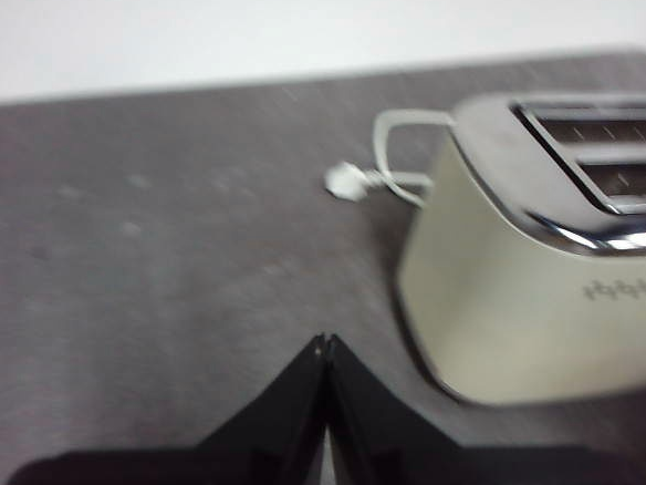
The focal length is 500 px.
Operator: Tell me the depth offset from point (2, 309) to point (318, 96). Use a full sentence.
Robot: Subtracting the depth of point (2, 309) from that of point (318, 96) gives 30.1 cm.
Operator: Say which is nearer to the lens: point (162, 383) or point (601, 330). Use a full sentence.
Robot: Comparing point (162, 383) and point (601, 330), the smaller distance from the camera belongs to point (601, 330).
Operator: depth of point (400, 8)
Use a full sentence.
Robot: In this image, the depth of point (400, 8) is roughly 73.0 cm.
Operator: What is the depth value of point (446, 177)? Use a full sentence.
Robot: Along the camera's viewing axis, point (446, 177) is 32.1 cm out.
Operator: Measure the straight-line distance from point (196, 22) to point (2, 309). Use a full sentence.
Robot: The vector from point (196, 22) to point (2, 309) has a length of 41.3 cm.
